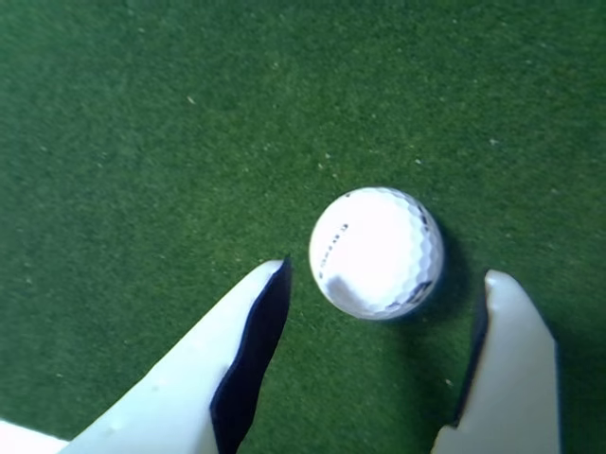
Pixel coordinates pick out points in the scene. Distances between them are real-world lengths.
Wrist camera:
What's the length of the vector from point x=331, y=79 to point x=318, y=183?

1.6 inches.

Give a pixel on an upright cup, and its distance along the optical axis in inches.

Not in the image.

If you stretched a string from point x=586, y=174 straight to point x=528, y=190, how long would it be?

0.8 inches.

Does this frame include the golf ball? Return a boolean.

True

